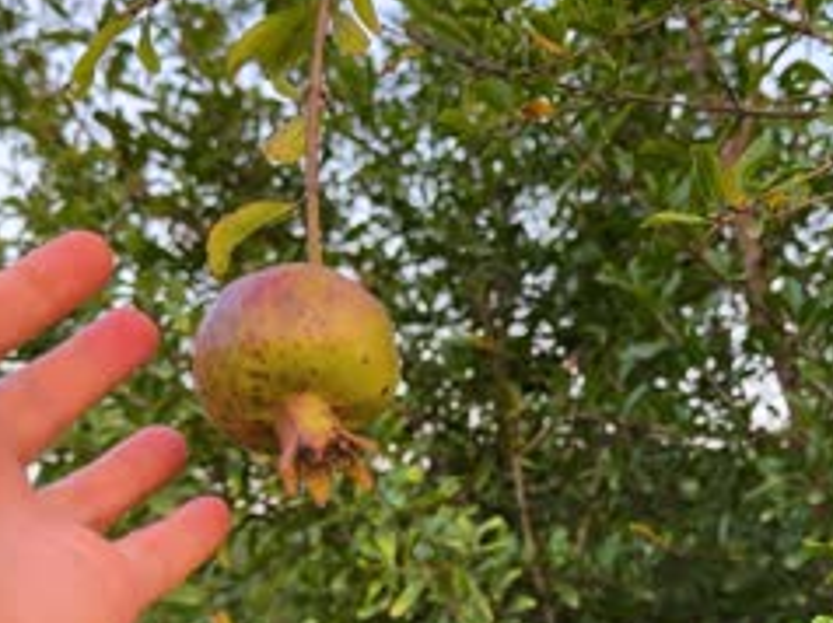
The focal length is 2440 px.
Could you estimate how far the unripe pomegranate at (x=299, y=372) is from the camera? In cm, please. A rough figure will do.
Close to 84 cm.
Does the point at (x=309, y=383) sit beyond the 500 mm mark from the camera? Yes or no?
yes
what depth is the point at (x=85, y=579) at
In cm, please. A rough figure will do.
Depth: 102 cm.
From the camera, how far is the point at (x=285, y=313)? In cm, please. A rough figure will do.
Somewhere near 84 cm.
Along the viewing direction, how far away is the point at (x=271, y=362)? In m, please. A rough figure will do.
0.84 m or so.
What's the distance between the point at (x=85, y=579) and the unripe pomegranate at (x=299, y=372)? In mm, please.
About 231 mm.
